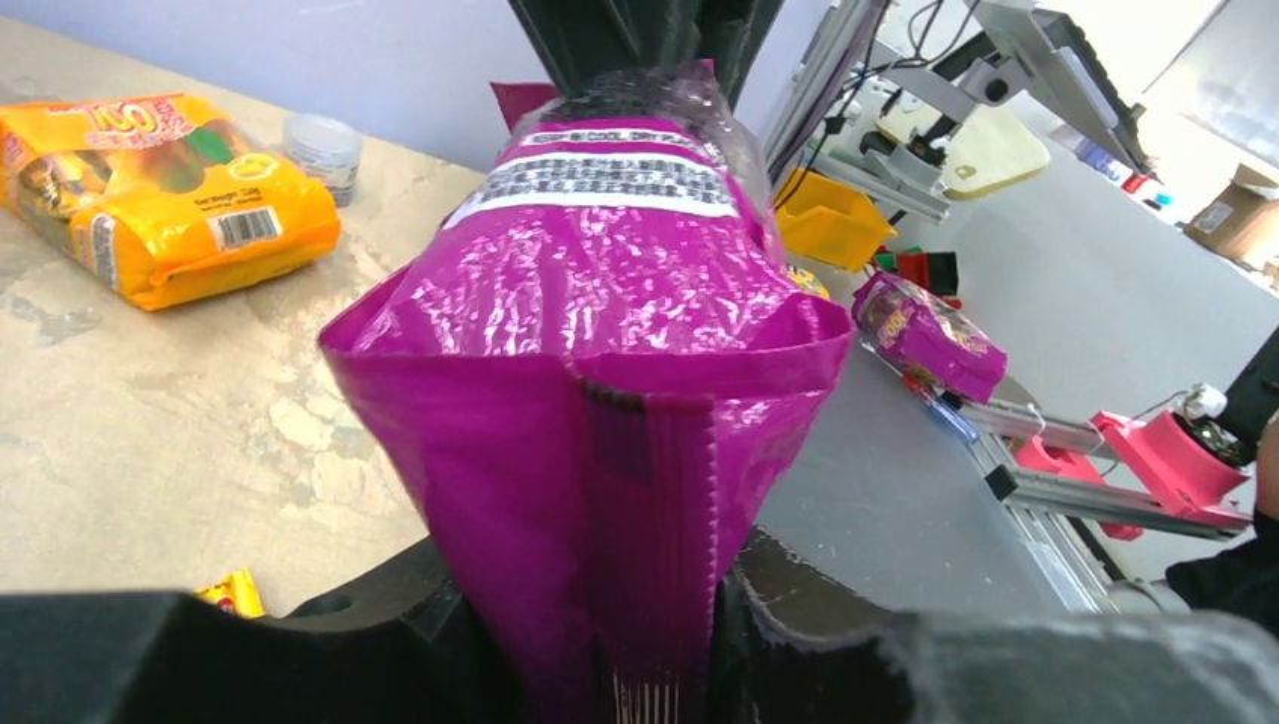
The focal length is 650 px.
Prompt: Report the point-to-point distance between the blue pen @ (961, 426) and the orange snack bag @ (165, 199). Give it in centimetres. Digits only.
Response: 72.3

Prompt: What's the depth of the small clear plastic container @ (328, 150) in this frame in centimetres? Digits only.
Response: 51.3

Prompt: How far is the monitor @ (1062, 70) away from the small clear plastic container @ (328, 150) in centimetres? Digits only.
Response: 61.7

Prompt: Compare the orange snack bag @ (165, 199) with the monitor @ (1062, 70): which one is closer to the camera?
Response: orange snack bag

